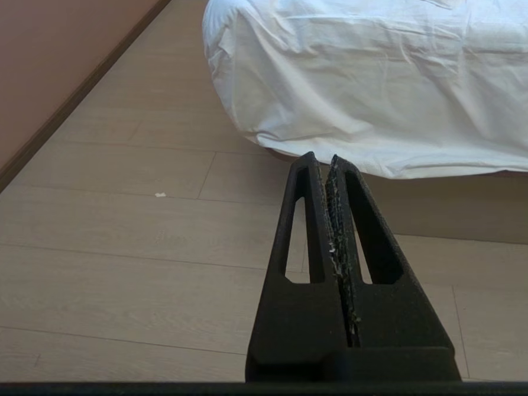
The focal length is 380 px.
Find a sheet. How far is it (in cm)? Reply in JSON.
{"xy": [518, 83], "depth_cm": 56.2}
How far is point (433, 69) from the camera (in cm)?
57.0
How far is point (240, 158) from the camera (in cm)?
113.3
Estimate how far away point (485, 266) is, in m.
0.88
